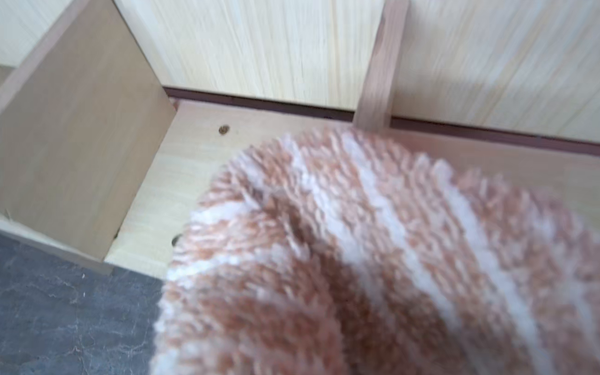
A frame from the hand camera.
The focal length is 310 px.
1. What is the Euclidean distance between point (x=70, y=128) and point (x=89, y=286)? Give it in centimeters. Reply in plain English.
The segment joining point (x=70, y=128) and point (x=89, y=286) has a length of 40.0 cm.
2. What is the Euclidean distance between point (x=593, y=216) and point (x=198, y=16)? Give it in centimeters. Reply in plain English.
The segment joining point (x=593, y=216) and point (x=198, y=16) has a length of 27.9 cm.
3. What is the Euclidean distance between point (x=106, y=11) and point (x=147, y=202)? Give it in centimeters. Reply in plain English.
The segment joining point (x=106, y=11) and point (x=147, y=202) has a length of 12.6 cm.
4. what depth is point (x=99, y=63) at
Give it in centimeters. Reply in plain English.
Relative to the camera, point (x=99, y=63) sits at a depth of 19.8 cm.
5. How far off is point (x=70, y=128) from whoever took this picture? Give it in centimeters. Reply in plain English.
The camera's distance to point (x=70, y=128) comes out to 18.5 cm.
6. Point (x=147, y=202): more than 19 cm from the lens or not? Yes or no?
Yes
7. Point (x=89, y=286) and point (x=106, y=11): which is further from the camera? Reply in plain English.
Between point (x=89, y=286) and point (x=106, y=11), the greater distance from the camera belongs to point (x=89, y=286).
